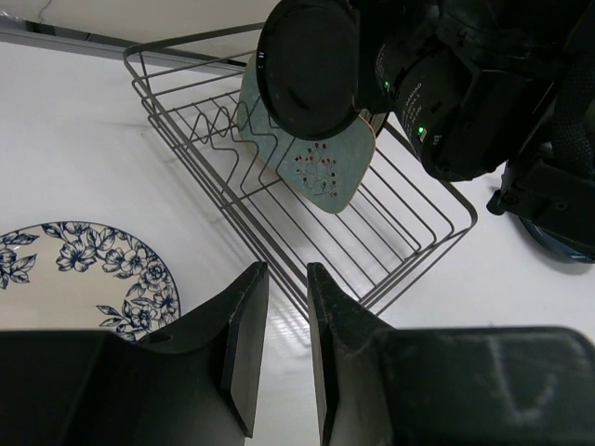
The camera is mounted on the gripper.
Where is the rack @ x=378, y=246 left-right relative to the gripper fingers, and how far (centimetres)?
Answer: 11.6 centimetres to the right
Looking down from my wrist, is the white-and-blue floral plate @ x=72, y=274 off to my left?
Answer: yep
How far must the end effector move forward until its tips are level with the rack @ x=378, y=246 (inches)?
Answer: 8.6 inches
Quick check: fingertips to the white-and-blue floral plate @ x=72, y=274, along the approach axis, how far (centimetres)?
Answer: 11.3 centimetres
